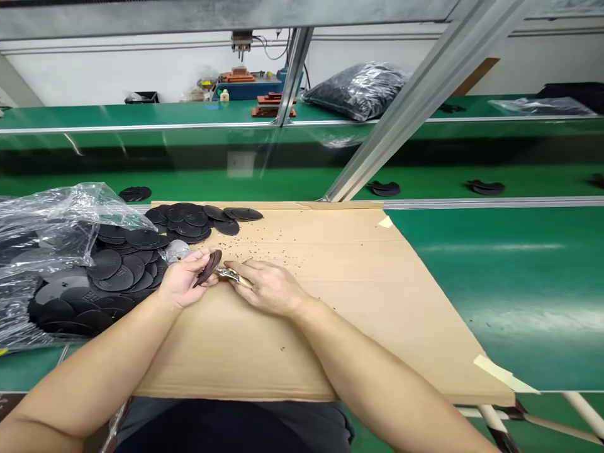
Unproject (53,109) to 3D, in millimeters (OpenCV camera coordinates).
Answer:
(-2301, -1560, 1156)

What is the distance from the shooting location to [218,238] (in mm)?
391

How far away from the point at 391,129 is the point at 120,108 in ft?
8.138

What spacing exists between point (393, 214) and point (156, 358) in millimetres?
602

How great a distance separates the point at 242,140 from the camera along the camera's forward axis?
1593 mm

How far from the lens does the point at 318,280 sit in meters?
0.403

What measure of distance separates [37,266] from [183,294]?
0.217 metres

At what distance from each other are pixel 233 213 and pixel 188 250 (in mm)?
157

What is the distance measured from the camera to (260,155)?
141.8 cm

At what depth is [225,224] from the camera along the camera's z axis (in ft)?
1.366

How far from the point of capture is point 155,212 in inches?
14.33

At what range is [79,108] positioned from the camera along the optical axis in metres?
1.279

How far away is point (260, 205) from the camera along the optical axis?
0.478m

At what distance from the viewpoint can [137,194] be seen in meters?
0.402

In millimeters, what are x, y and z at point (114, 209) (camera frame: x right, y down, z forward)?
(-352, -46, 284)

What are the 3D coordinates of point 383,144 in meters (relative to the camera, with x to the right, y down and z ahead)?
(0.116, -0.171, 0.386)
